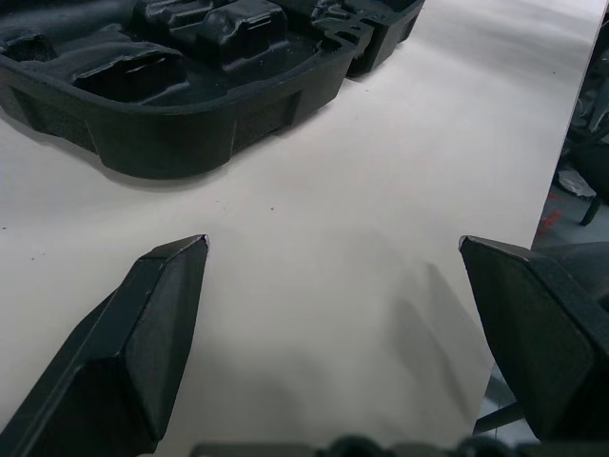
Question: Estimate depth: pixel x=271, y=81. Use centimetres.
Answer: 12.1 centimetres

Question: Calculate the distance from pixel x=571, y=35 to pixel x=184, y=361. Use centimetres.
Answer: 40.5 centimetres

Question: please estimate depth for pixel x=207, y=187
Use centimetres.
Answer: 12.7 centimetres

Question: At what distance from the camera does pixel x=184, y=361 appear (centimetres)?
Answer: 8.0 centimetres

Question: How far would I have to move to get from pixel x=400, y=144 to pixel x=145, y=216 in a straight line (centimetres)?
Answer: 11.1 centimetres

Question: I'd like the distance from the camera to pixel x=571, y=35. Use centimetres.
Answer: 32.2 centimetres

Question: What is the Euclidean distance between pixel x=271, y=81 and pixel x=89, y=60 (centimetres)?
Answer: 5.8 centimetres

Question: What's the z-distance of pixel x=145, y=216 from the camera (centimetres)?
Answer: 11.4 centimetres

